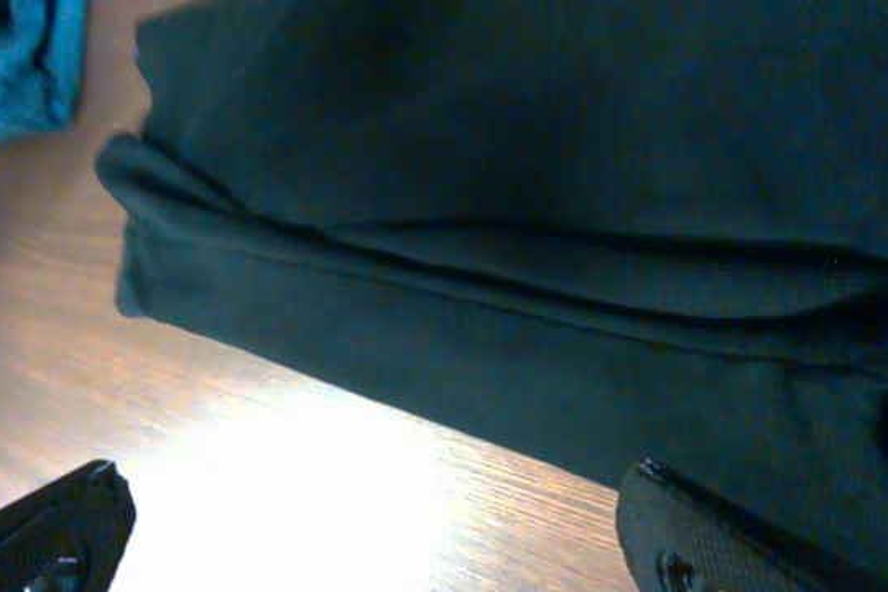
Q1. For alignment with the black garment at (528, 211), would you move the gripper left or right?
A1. Looks like right.

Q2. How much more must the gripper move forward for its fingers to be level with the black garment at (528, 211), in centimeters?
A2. I'd say 13.2 cm.

